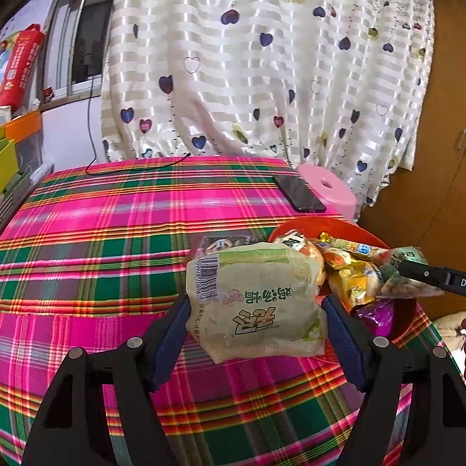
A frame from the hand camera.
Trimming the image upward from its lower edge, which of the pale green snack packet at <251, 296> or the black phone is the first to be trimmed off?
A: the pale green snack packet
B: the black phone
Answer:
A
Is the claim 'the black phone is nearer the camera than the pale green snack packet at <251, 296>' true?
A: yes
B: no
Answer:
B
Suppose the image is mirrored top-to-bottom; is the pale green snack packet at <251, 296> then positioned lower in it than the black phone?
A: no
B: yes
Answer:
A
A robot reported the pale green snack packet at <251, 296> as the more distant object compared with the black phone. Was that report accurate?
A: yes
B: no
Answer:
B
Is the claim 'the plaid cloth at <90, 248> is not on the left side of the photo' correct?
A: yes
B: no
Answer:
B
